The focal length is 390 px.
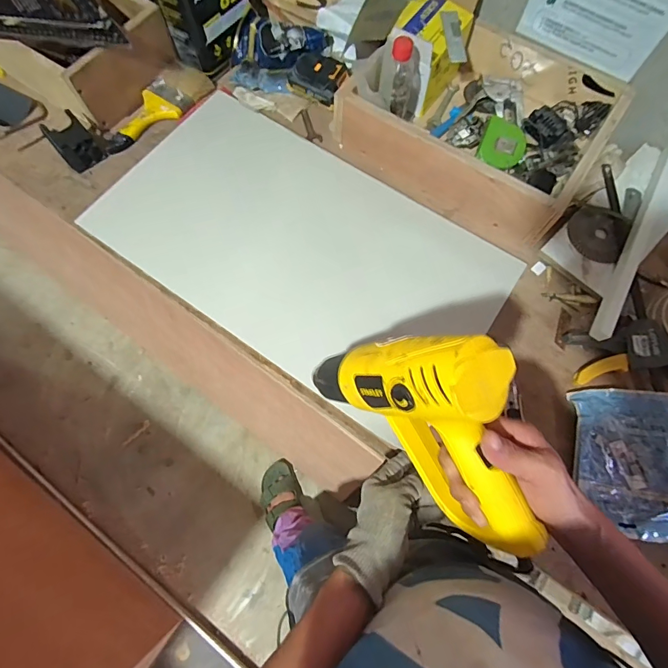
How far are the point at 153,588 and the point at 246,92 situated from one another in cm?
130.8

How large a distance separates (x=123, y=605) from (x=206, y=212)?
3.156 ft

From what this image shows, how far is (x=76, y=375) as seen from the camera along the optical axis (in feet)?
4.503

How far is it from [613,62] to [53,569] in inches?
57.13

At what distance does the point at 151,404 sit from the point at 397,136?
46.35 inches

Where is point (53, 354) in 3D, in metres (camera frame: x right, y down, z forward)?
(-0.994, 0.073, 1.394)

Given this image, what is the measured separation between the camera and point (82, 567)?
36.79 inches

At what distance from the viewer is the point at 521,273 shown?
0.621 meters

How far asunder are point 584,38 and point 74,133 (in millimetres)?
856

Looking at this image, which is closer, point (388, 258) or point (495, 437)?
point (495, 437)

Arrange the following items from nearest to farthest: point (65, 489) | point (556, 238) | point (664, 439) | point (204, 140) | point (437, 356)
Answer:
point (437, 356)
point (664, 439)
point (556, 238)
point (204, 140)
point (65, 489)

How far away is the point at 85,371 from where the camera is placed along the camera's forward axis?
1388mm

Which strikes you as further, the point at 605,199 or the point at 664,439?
the point at 605,199

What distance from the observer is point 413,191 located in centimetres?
71.2

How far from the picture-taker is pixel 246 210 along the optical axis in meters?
0.703

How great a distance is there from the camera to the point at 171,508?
127.5 cm

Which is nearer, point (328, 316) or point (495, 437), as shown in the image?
point (495, 437)

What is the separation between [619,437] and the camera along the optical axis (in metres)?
0.540

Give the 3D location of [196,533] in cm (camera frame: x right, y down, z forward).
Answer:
(-44.1, 63.8, 126.4)

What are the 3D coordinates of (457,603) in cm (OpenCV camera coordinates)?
(10.4, 22.8, 33.4)

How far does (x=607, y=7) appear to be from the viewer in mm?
595

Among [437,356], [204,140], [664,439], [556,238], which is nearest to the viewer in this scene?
[437,356]

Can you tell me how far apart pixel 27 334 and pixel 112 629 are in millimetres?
1148
